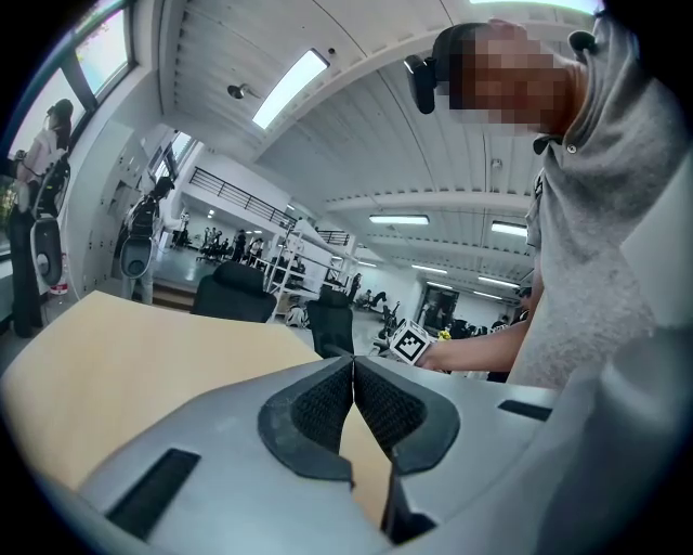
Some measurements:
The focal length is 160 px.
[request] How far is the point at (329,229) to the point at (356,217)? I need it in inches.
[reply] About 49.8 in.
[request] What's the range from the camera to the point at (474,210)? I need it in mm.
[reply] Around 2171 mm.
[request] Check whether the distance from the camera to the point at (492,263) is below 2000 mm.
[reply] no
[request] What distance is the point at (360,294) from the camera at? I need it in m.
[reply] I'd estimate 4.984 m.
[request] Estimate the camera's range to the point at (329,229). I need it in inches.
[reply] About 189.9 in from the camera.
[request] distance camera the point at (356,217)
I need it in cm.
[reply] Depth: 381.9 cm.
